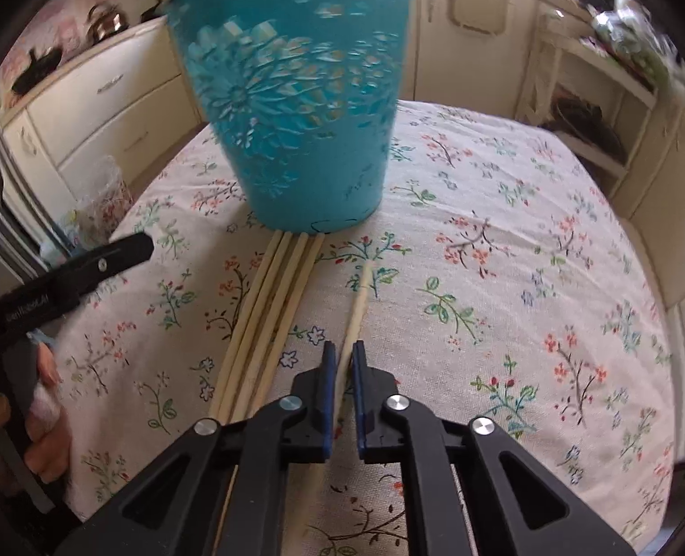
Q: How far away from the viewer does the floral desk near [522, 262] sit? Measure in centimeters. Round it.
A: Estimated at 16 centimeters.
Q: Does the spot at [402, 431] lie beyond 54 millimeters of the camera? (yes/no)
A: yes
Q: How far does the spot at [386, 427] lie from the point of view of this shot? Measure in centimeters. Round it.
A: 7 centimeters, roughly.
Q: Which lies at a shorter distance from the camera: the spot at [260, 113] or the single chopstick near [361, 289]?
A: It looks like the spot at [260, 113] is nearer.
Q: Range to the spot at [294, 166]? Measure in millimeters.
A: That's 131 millimeters.
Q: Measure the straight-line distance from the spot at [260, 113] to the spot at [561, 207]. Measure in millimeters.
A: 260 millimeters
